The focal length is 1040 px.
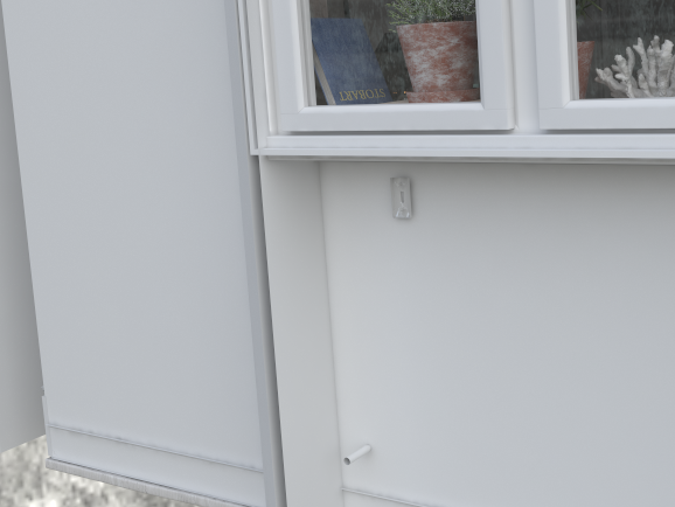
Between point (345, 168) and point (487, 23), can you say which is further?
point (345, 168)

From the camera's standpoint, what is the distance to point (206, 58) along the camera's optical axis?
2.16 meters

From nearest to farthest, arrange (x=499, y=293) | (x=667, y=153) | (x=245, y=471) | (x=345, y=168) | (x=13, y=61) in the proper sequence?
(x=667, y=153), (x=499, y=293), (x=345, y=168), (x=245, y=471), (x=13, y=61)

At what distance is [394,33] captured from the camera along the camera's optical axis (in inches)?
68.4

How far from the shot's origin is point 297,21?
1835 mm

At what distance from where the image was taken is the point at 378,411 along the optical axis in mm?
2069

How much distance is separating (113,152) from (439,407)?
0.96 metres

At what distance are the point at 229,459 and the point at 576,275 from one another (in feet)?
3.18

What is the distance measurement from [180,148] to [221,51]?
0.24 m

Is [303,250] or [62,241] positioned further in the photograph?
[62,241]

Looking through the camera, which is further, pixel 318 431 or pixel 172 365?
pixel 172 365

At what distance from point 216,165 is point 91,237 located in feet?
1.47

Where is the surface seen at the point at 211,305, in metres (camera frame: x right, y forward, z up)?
(-0.27, 2.29, -0.11)

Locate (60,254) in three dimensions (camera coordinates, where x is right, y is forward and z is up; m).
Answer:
(-0.66, 2.56, 0.00)

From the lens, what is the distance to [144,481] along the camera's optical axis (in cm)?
252

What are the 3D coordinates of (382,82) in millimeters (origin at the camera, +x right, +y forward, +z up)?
(77, 1772, 295)

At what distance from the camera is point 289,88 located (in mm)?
1867

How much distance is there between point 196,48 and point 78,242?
0.61 meters

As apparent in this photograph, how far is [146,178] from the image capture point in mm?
2334

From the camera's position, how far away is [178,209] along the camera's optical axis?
7.53 feet

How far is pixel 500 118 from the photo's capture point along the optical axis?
162 centimetres

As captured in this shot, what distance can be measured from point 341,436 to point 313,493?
0.13 metres

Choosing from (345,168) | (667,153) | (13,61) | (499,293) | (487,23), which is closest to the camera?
(667,153)
